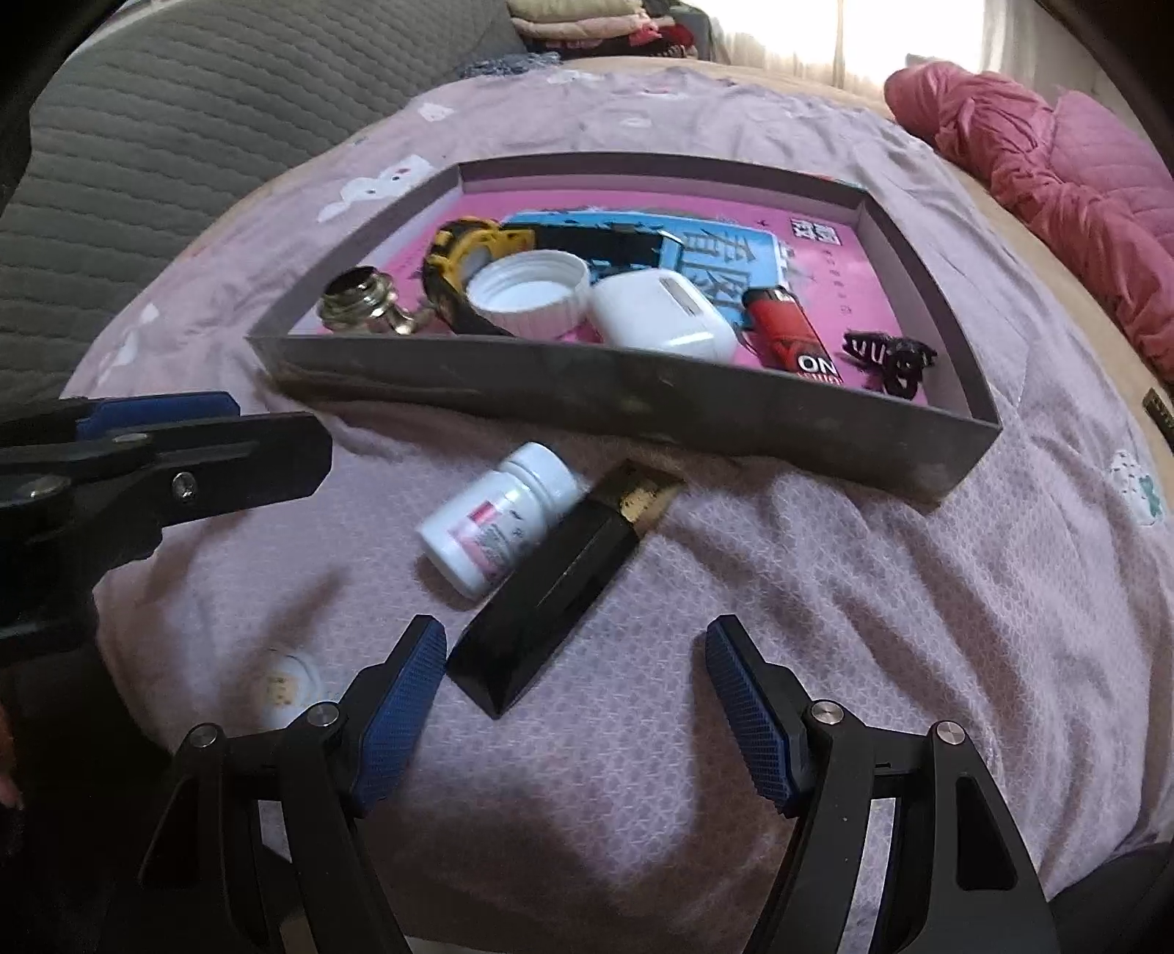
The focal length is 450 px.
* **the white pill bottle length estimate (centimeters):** 4.9
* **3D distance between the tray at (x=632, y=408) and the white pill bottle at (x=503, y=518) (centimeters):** 5.2
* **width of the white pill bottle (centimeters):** 2.5
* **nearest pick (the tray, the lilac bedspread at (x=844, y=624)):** lilac bedspread
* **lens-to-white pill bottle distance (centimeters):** 12.4
